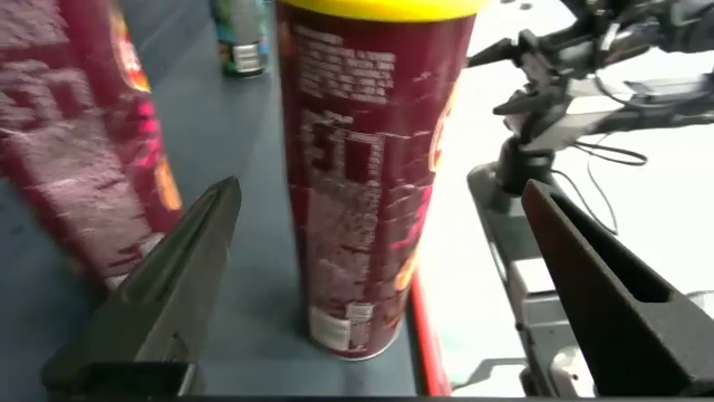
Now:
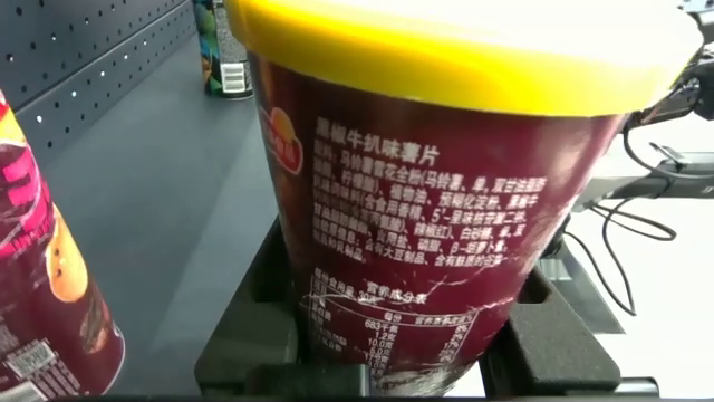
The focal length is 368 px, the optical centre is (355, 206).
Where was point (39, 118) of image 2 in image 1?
hidden
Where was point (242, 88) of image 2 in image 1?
[255, 67]
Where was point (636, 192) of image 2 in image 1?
[613, 126]
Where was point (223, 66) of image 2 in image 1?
[237, 49]
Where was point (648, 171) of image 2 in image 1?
[622, 105]
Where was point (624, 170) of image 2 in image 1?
[598, 106]
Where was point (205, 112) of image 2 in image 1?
[226, 90]
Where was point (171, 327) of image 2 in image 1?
[230, 245]
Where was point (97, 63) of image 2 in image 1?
hidden
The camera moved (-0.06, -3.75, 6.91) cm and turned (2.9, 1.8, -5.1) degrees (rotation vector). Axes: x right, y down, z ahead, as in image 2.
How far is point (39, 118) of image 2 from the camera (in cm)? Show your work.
In image 1: hidden, so can't triangulate
Depth by eye ~ 38.2 cm
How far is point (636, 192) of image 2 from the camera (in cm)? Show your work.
In image 1: (613, 126)
Lens distortion: small
Corrected for the turn = (613, 126) rotated by (-2.9, -1.8, 5.1) degrees = (599, 169)
Shift in x = 599 - 636 = -37 px
Pixels from centre = 599 - 355 = 244 px
Depth = (focal length * move right - pixels from centre * move ahead) / shift = (368 * (-0.06) - 244 * 6.91) / (-37) = (-22.08 - 1686.04) / (-37) = -1708.12 / (-37) = 46.2 cm
